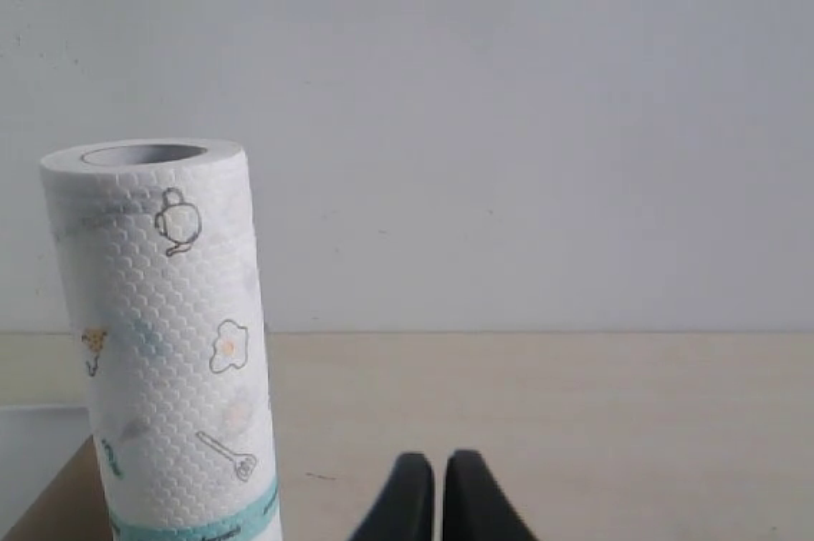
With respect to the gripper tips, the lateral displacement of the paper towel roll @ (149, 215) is 113 mm to the left.
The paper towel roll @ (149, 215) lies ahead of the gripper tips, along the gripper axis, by 175 mm.
